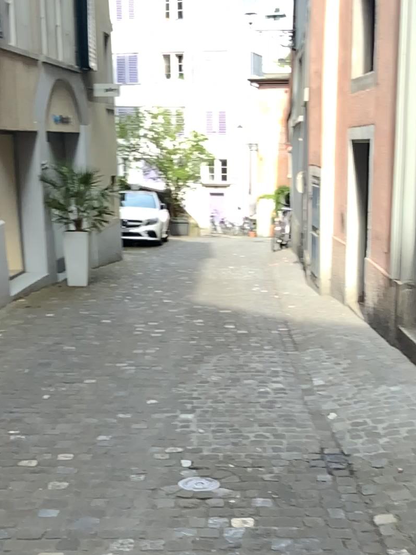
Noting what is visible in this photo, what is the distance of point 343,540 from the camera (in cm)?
318

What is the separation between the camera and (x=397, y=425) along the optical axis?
4501mm

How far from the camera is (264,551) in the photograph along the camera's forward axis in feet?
10.1

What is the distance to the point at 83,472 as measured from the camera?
3.89 meters

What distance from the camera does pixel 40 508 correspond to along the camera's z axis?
3.48 meters

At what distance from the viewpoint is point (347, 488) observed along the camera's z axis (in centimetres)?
368

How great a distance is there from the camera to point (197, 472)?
3.89 m
